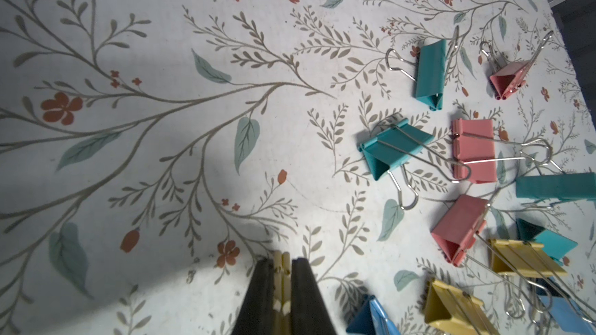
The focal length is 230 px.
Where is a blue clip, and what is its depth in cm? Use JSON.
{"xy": [372, 329], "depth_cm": 13.3}
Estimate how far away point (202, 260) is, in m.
0.12
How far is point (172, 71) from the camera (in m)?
0.13
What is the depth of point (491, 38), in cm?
25.9
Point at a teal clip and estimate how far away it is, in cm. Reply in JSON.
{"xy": [552, 242], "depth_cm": 20.2}
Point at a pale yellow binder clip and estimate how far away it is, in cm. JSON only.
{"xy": [454, 312], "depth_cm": 14.9}
